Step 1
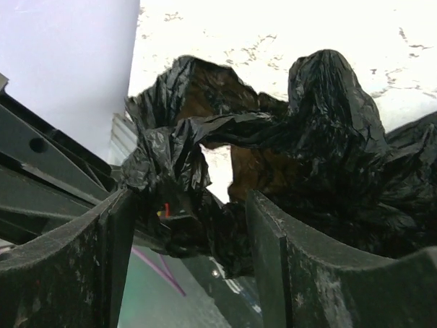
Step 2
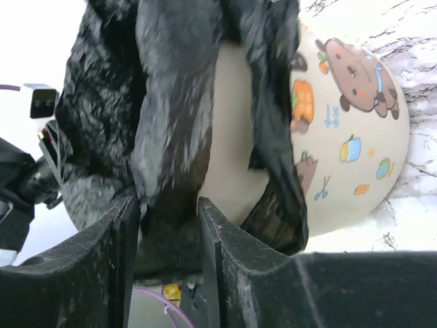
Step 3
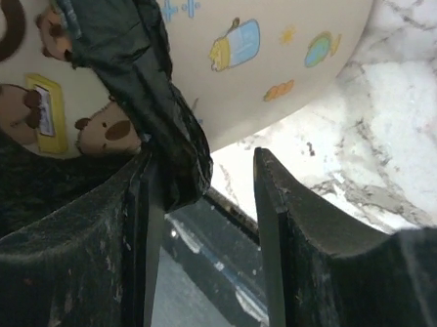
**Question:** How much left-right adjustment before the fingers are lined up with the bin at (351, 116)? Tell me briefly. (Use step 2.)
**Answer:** Maybe 0.121 m right.

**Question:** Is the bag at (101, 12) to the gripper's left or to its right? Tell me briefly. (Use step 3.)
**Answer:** Should be left.

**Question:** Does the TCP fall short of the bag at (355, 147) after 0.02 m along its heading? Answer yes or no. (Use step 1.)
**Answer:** yes

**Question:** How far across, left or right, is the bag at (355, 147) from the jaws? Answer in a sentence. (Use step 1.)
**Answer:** I'd say 0.089 m right.

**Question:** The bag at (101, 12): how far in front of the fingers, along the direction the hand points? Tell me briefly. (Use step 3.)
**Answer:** Estimated 0.012 m.

